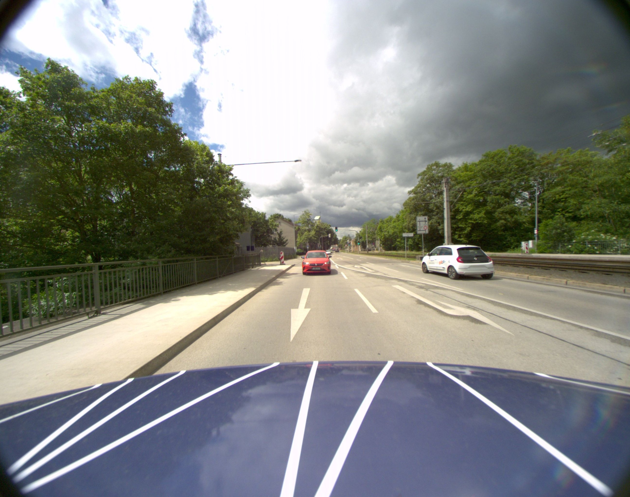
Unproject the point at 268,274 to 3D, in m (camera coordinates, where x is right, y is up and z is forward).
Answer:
(-3.01, -1.45, 13.94)

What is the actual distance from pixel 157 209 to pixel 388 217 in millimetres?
76340

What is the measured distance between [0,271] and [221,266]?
22.4ft

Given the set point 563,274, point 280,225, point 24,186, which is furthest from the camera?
point 280,225

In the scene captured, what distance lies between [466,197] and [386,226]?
39.9 metres

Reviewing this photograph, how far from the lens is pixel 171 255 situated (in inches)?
409

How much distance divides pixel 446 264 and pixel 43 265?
1599 cm

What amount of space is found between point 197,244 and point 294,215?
105 feet

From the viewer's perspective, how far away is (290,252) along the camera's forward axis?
119 feet

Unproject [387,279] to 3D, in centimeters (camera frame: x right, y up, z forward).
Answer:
(358, -145, 1112)

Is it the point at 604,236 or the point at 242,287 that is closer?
the point at 242,287

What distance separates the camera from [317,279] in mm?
12093

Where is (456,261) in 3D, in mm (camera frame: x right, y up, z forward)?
(5951, -471, 9397)

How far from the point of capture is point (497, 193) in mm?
36872

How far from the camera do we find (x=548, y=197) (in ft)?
106

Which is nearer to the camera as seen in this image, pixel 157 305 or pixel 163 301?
pixel 157 305

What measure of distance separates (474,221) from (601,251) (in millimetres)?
16114

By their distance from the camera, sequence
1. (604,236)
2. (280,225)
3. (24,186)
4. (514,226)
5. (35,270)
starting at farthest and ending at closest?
(280,225)
(514,226)
(604,236)
(35,270)
(24,186)

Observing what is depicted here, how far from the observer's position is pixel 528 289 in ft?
25.7

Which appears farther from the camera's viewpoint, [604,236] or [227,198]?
[604,236]

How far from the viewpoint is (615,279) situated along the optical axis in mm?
8841

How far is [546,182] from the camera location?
33.4 metres

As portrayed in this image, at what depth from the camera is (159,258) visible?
27.7ft
